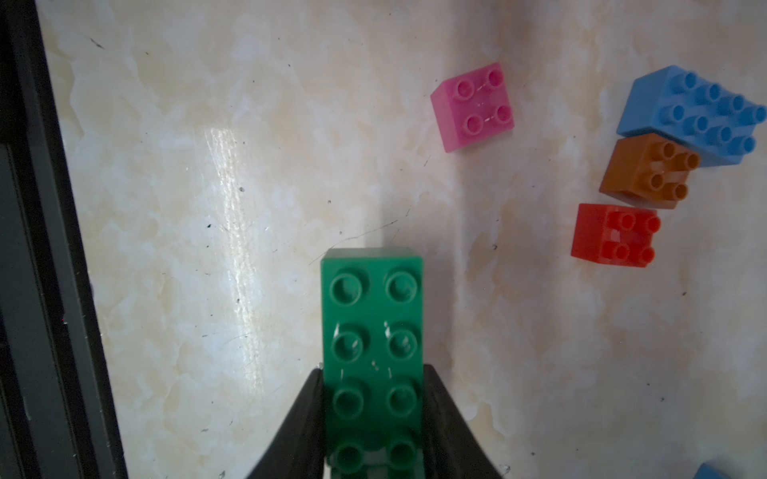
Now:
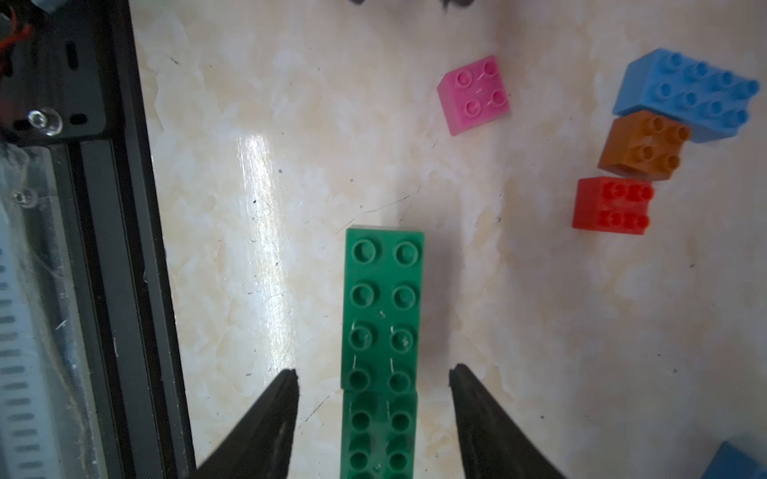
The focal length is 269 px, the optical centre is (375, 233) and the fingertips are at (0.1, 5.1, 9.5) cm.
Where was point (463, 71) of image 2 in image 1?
[464, 80]
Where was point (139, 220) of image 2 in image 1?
[53, 249]
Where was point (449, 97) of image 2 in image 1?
[446, 109]
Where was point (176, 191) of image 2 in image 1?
[105, 213]
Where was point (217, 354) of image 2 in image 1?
[164, 409]
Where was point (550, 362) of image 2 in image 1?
[542, 397]
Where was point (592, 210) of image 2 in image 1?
[595, 240]
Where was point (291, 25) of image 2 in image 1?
[254, 9]
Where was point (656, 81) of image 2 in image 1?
[668, 103]
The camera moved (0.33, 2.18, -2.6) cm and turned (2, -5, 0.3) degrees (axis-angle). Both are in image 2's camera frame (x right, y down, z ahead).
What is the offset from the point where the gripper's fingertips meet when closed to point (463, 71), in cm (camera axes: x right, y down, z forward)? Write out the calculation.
In image 1: (464, 80)
Lens distortion: small
Without the rotation = (464, 80) rotated by (-2, 5, -0.3) degrees = (488, 87)
Disparity in x = 488 − 463 = 25 px
Pixels from centre = 488 − 375 = 113 px
Depth = (focal length × move right − pixels from centre × move ahead) ÷ disparity = (269 × 0.33 − 113 × (-2.6)) ÷ 25 = (88.77 − (-293.8)) ÷ 25 = 382.57 ÷ 25 = 15.3 cm
Right of the camera ≈ 5.0 cm
Down from the camera ≈ -8.6 cm
From the fingertips = (right, down, depth) − fingertips = (5.0, -8.6, 15.3) − (0.1, 5.1, 9.5) = (4.9, -13.7, 5.8) cm
Between the fingers? no
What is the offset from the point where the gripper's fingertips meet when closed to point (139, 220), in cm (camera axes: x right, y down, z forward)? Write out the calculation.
In image 1: (53, 249)
Lens distortion: small
Without the rotation = (53, 249) rotated by (-2, 5, -0.3) degrees = (104, 258)
Disparity in y = 258 − 220 = 38 px
Pixels from centre = 258 − 233 = 25 px
Depth = (focal length × move down − pixels from centre × move ahead) ÷ disparity = (269 × 2.18 − 25 × (-2.6)) ÷ 38 = (586.42 − (-65)) ÷ 38 = 651.42 ÷ 38 = 17.1 cm
Right of the camera = (x − centre x) × depth ÷ focal length = (139 − 375) × 17.1 ÷ 269 = -15.0 cm
Down from the camera = (y − centre y) × depth ÷ focal length = (220 − 233) × 17.1 ÷ 269 = -0.8 cm
From the fingertips = (right, down, depth) − fingertips = (-15.0, -0.8, 17.1) − (0.1, 5.1, 9.5) = (-15.1, -5.9, 7.6) cm
Between the fingers? no
